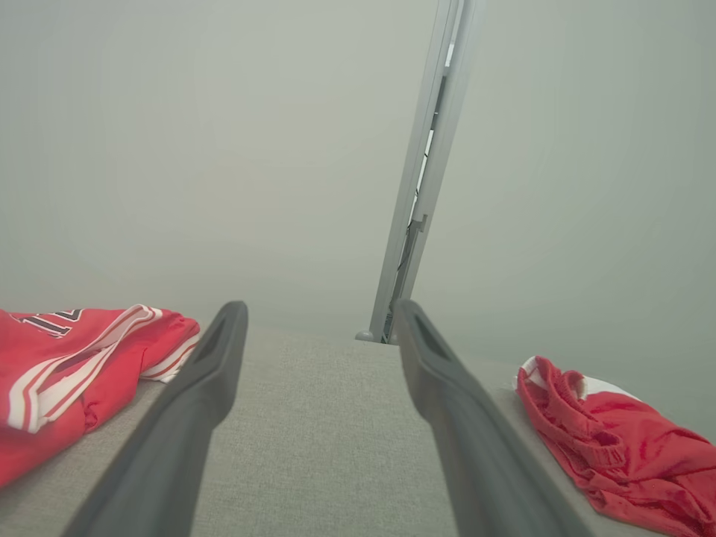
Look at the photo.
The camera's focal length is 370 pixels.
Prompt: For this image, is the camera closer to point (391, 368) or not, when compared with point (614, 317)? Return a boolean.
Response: true

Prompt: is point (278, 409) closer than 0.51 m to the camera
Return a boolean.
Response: true

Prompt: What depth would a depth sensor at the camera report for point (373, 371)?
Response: 0.409 m

